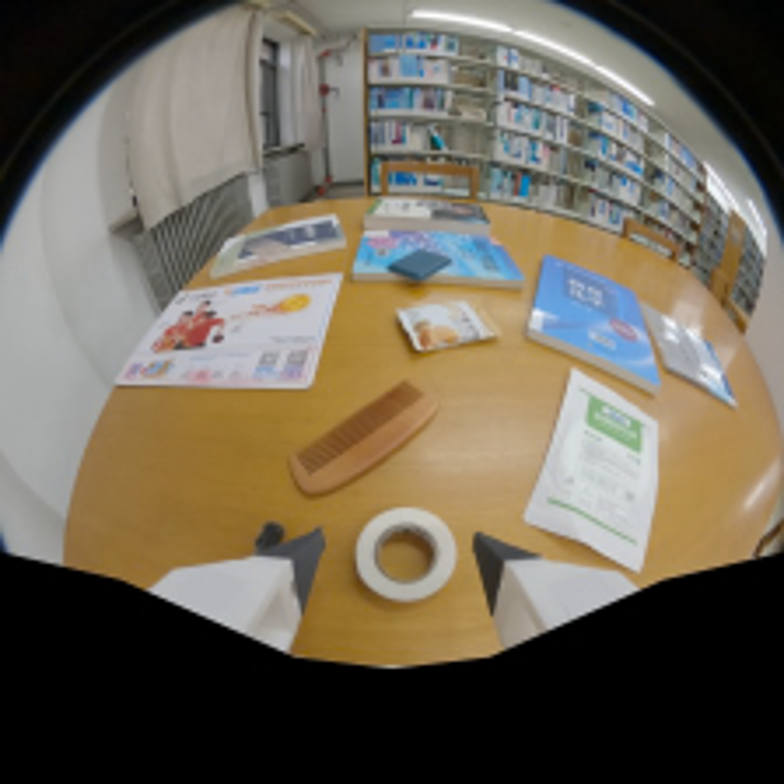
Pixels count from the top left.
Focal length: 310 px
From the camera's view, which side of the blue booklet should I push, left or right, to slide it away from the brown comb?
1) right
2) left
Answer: 2
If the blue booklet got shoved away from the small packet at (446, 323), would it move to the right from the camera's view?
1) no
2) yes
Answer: 2
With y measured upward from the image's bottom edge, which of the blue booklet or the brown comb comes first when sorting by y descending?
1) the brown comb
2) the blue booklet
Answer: 2
